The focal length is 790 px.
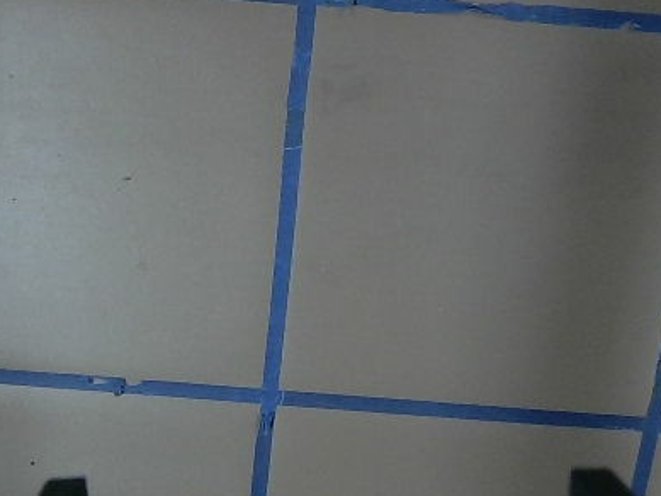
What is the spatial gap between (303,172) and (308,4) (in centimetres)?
9.4

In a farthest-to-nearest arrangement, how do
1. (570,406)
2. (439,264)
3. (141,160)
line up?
1. (570,406)
2. (439,264)
3. (141,160)

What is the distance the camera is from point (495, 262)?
480 mm

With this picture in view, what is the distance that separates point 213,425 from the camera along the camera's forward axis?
497 millimetres

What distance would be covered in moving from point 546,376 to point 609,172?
0.13 metres

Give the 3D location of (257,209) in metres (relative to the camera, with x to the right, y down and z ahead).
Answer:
(-0.043, -0.022, 0.460)

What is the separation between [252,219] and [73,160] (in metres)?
0.11

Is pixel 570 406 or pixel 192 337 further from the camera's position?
pixel 570 406

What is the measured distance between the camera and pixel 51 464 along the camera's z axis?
496 mm

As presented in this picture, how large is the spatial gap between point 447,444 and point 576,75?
0.24m

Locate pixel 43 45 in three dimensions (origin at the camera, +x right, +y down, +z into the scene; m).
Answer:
(-0.160, -0.113, 0.424)

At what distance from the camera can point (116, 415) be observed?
490 millimetres

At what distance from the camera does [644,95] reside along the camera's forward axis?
0.46 m

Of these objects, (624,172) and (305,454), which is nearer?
(624,172)

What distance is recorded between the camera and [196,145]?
44.6 centimetres

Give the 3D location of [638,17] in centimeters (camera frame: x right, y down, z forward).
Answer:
(16.9, -12.7, 44.5)

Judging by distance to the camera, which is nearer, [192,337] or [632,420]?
[192,337]

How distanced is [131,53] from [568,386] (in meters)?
0.33

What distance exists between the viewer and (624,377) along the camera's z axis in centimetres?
50.7

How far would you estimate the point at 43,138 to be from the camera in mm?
438

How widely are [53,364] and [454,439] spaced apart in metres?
0.25

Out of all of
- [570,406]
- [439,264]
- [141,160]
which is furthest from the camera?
[570,406]

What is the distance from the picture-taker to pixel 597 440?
0.52 metres
